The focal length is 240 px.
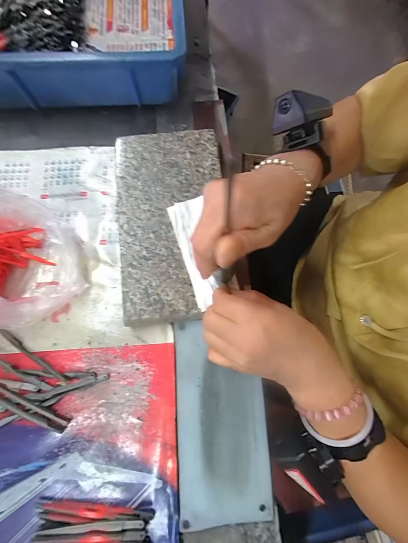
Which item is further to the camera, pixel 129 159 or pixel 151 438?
pixel 129 159

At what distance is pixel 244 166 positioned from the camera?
727 mm

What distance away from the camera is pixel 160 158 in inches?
12.24

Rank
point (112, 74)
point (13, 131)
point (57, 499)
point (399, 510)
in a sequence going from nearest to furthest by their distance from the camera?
point (399, 510) < point (57, 499) < point (112, 74) < point (13, 131)

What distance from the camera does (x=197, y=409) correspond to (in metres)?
0.26

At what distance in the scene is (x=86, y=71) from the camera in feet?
0.97

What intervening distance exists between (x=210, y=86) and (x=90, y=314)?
38.0 cm

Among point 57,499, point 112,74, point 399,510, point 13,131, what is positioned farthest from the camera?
point 13,131

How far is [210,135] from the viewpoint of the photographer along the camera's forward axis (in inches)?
12.55

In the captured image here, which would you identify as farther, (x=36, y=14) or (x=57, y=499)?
(x=36, y=14)

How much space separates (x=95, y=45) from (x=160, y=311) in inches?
17.49

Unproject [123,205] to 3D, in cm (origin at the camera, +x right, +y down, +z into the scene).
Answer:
(-10.0, -8.2, 29.6)

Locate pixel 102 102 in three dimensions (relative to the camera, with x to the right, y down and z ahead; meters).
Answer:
(-0.146, -0.244, 0.345)

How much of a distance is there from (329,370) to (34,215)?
33.7cm

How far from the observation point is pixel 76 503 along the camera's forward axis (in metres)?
0.24

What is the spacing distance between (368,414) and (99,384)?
0.27 meters

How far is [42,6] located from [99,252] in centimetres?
34.5

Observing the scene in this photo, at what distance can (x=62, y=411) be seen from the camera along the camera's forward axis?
0.26m

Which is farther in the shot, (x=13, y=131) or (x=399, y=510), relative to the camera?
(x=13, y=131)

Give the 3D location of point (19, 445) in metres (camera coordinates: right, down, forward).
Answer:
(-0.195, 0.184, 0.254)

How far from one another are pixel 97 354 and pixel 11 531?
18.0cm

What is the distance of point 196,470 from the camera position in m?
0.24

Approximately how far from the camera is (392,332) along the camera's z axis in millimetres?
247
